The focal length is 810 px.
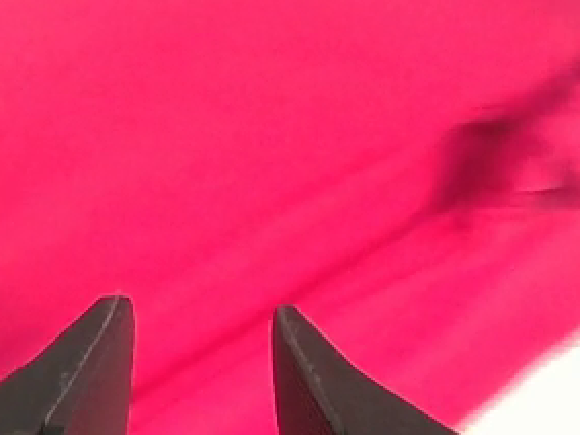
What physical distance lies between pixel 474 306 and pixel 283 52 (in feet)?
0.434

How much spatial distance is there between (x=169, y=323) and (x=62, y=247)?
0.044m

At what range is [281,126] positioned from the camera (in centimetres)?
26.2

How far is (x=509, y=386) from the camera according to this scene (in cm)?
34.9

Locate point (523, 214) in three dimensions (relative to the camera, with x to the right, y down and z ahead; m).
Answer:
(0.091, -0.001, 0.327)

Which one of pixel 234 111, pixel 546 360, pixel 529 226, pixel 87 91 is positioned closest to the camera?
pixel 87 91

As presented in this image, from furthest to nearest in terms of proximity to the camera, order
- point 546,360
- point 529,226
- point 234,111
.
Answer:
point 546,360, point 529,226, point 234,111

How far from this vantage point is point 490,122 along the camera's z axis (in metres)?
0.308

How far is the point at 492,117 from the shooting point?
308 millimetres

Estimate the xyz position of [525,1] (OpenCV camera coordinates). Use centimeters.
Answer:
(8.7, -8.1, 31.1)

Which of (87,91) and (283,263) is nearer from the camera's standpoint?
(87,91)

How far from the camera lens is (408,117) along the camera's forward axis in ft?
0.944

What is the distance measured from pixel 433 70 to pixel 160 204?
11.2 centimetres

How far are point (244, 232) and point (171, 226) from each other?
0.026m

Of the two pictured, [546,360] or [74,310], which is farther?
[546,360]

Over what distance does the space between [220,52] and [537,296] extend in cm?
18.0

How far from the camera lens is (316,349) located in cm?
11.7

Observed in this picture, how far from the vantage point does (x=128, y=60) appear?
230 mm

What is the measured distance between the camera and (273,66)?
0.257m

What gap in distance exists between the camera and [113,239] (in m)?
0.237

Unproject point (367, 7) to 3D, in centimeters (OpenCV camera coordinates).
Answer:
(2.5, -7.0, 27.3)

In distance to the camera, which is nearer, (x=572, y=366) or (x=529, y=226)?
(x=529, y=226)

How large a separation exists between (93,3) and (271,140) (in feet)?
0.236
